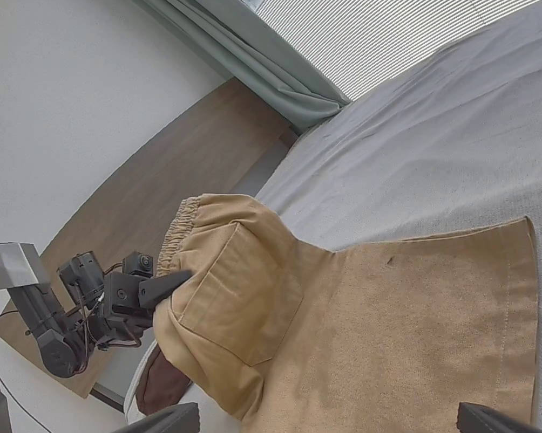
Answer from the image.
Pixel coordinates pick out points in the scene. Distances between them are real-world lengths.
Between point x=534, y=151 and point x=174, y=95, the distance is 1.37 m.
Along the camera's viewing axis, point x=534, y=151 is 0.20 m out.
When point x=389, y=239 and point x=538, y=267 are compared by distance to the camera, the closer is point x=538, y=267.
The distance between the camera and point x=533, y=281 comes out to 0.12 m.
